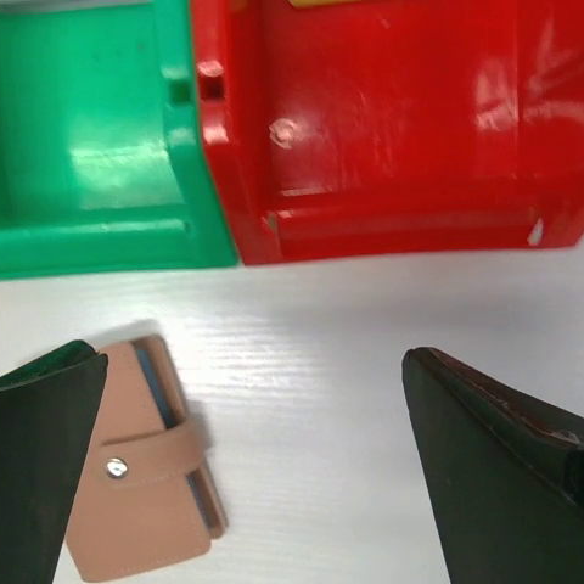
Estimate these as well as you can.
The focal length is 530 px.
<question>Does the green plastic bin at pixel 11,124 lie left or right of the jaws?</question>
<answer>left</answer>
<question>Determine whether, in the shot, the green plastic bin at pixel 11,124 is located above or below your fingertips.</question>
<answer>above</answer>
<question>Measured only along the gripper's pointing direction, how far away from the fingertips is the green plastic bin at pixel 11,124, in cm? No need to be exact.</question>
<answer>12cm</answer>
